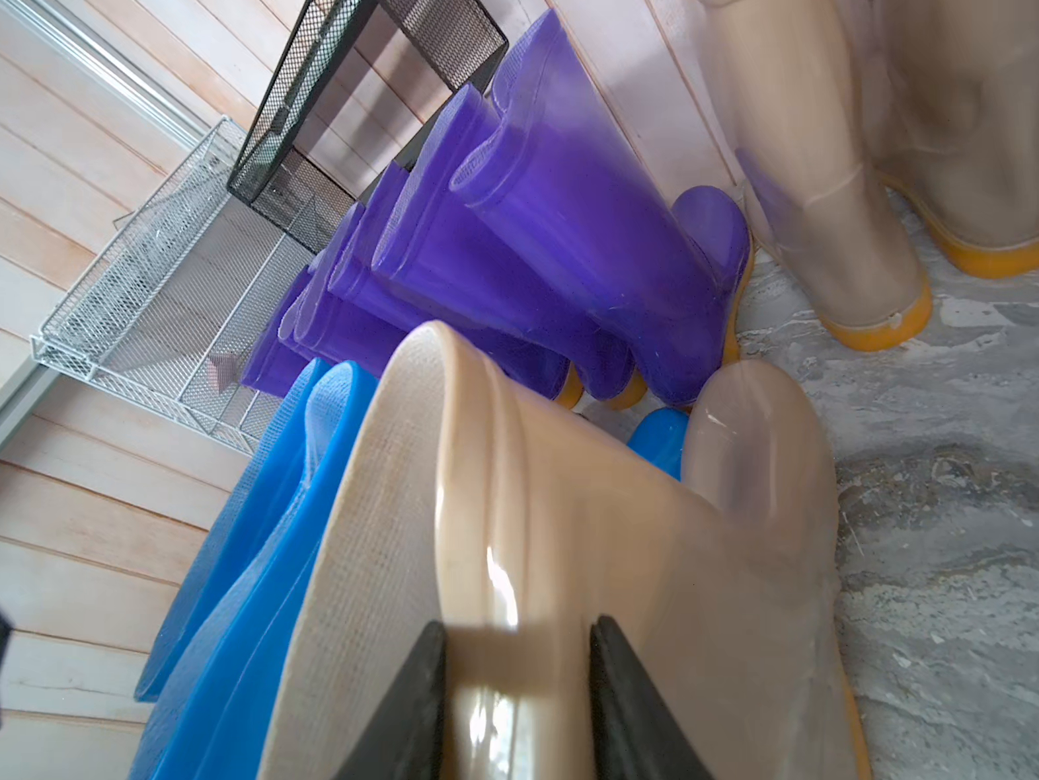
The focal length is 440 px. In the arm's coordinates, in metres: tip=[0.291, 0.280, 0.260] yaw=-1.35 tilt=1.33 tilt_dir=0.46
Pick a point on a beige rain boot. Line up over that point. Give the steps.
Beige rain boot: pixel (775, 47)
Spot straight below the gripper: (525, 644)
Offset right in the picture ≈ 0.115 m
Offset up in the picture ≈ 0.174 m
Picture right, in the arm's axes = (cos(yaw), sin(yaw)) = (cos(-1.35), sin(-1.35)) = (0.219, -0.976)
Picture up, in the arm's axes = (-sin(yaw), cos(yaw)) = (0.976, 0.219)
Move = offset right × picture right + offset up × picture up = 0.115 × (0.219, -0.976) + 0.174 × (0.976, 0.219) = (0.195, -0.074) m
Goal = tip + move = (0.291, 0.280) + (0.195, -0.074) = (0.486, 0.206) m
Length of the move = √(0.195² + (-0.074)²) = 0.209 m
Already lined up (within 0.02 m)? 0.209 ≥ 0.02, so no
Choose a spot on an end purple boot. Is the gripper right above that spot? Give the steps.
End purple boot: pixel (643, 262)
Spot straight below the gripper: (525, 644)
Offset right in the picture ≈ 0.023 m
Offset up in the picture ≈ 0.218 m
Picture right, in the arm's axes = (cos(yaw), sin(yaw)) = (cos(-1.35), sin(-1.35)) = (0.219, -0.976)
Picture up, in the arm's axes = (-sin(yaw), cos(yaw)) = (0.976, 0.219)
Move = offset right × picture right + offset up × picture up = 0.023 × (0.219, -0.976) + 0.218 × (0.976, 0.219) = (0.218, 0.025) m
Goal = tip + move = (0.291, 0.280) + (0.218, 0.025) = (0.509, 0.305) m
Length of the move = √(0.218² + 0.025²) = 0.219 m
Lined up (within 0.02 m)? 0.219 ≥ 0.02, so no
